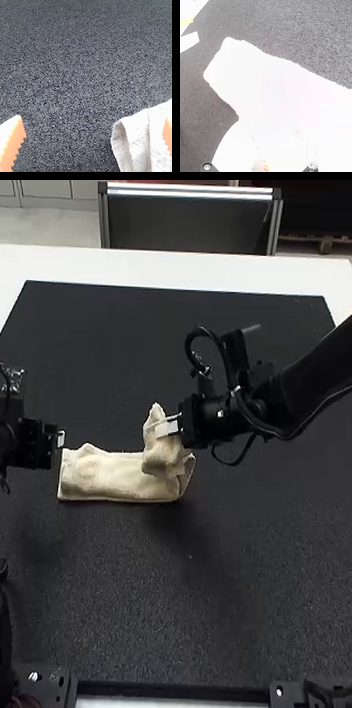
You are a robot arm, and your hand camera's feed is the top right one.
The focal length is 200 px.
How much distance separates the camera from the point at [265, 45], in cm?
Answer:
29cm
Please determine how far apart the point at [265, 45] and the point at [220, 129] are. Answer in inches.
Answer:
5in
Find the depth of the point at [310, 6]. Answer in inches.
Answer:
11in
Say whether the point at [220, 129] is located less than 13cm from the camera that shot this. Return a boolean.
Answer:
false
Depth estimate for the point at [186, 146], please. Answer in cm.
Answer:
30cm
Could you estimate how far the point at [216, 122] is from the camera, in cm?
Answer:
28cm
